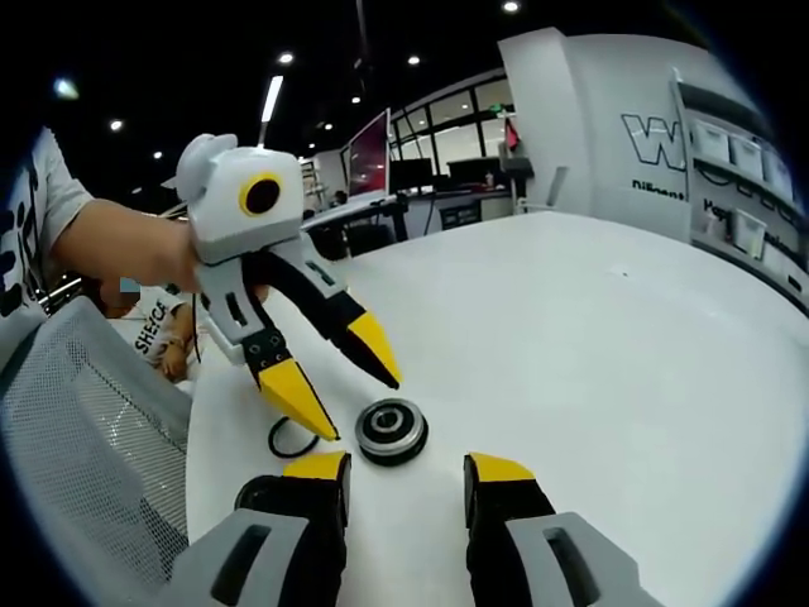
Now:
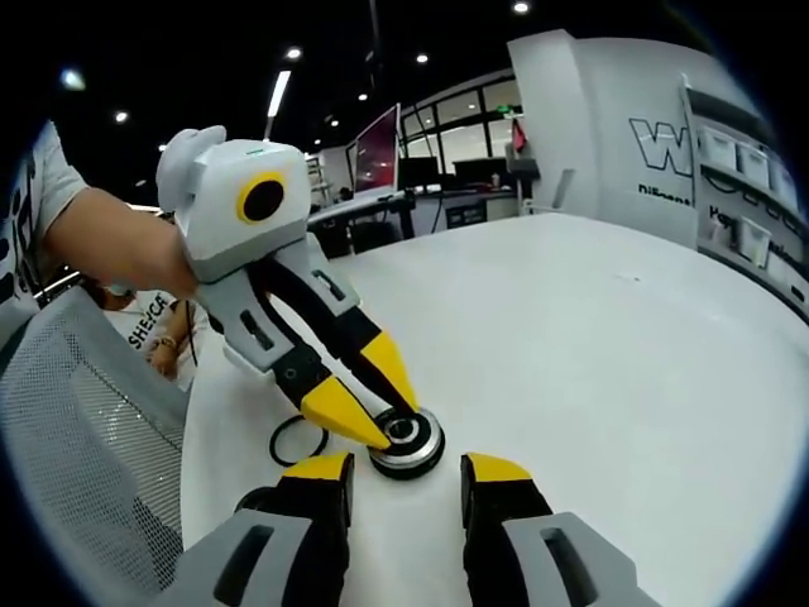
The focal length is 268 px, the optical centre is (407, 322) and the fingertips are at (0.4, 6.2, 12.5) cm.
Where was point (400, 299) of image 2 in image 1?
[392, 299]
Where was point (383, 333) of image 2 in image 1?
[368, 313]
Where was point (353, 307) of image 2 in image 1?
[341, 292]
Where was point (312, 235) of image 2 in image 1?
[307, 235]
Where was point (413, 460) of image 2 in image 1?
[397, 447]
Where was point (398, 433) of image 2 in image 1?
[384, 423]
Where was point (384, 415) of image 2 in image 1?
[372, 407]
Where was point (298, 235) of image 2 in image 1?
[293, 233]
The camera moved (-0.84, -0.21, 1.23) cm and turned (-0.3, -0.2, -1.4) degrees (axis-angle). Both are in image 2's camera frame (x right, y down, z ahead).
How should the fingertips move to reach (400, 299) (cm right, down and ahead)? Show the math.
Same point in image 1: (392, 299)
Lens distortion: small
Corrected for the turn = (392, 299) rotated by (0.3, 0.2, 1.4) degrees = (394, 297)
Disparity in x = 394 - 400 = -6 px, too small to triangulate
Estimated depth ≈ 32.6 cm
Right of the camera = (x - centre x) * depth / focal length = (400 - 407) * 32.6 / 268 = -0.9 cm
Down from the camera = (y - centre y) * depth / focal length = (299 - 322) * 32.6 / 268 = -2.8 cm
From the fingertips = (right, down, depth) - fingertips = (-0.9, -2.8, 32.6) - (0.4, 6.2, 12.5) = (-1.3, -9.0, 20.1) cm
Is that point where the fingertips would close? no
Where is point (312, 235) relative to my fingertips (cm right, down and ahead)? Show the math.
Same point in image 1: (307, 235)
Lens distortion: small
Corrected for the turn = (307, 235) rotated by (0.3, 0.2, 1.4) degrees = (310, 231)
Disparity in y = 231 - 235 = -4 px, too small to triangulate
Estimated depth ≈ 16.3 cm
Right of the camera ≈ -6.2 cm
Down from the camera ≈ -5.7 cm
From the fingertips = (right, down, depth) - fingertips = (-6.2, -5.7, 16.3) - (0.4, 6.2, 12.5) = (-6.6, -11.9, 3.8) cm
Is that point where the fingertips would close? no
